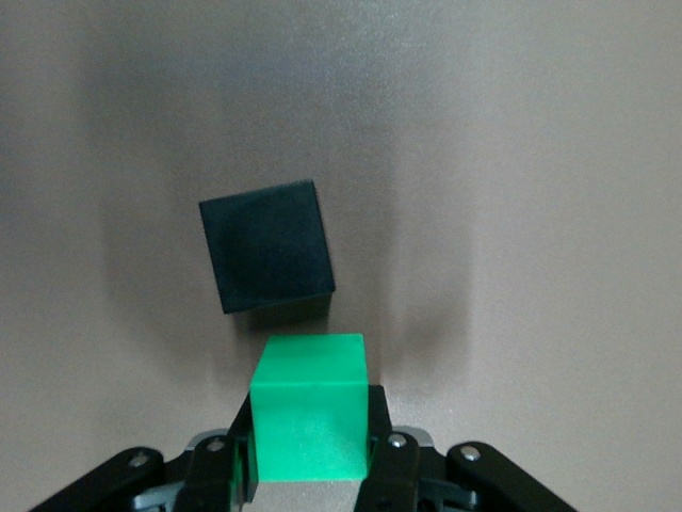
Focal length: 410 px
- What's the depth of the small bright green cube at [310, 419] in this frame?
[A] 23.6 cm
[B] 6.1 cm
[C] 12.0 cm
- C
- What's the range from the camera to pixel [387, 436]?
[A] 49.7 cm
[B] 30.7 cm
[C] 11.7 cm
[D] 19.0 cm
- C
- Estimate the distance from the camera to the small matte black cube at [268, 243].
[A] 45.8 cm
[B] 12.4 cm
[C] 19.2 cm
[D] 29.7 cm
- B
